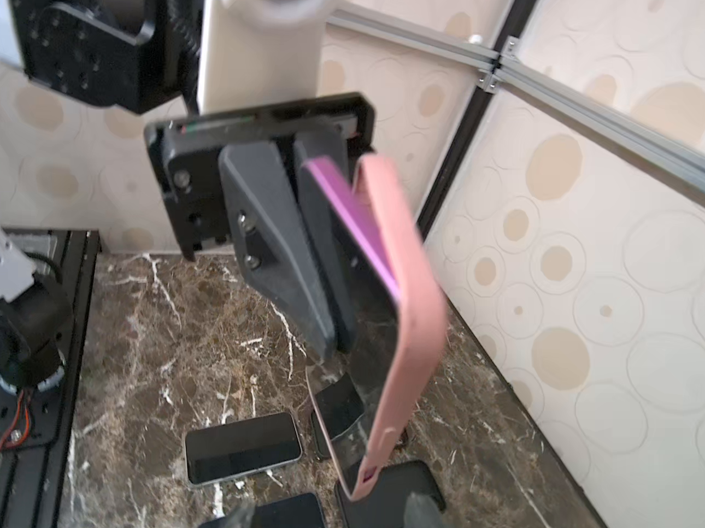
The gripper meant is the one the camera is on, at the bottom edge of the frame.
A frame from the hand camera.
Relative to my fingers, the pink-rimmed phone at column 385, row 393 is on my right.
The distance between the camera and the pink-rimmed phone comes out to 0.094 m.
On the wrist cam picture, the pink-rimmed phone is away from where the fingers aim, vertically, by 0.027 m up.
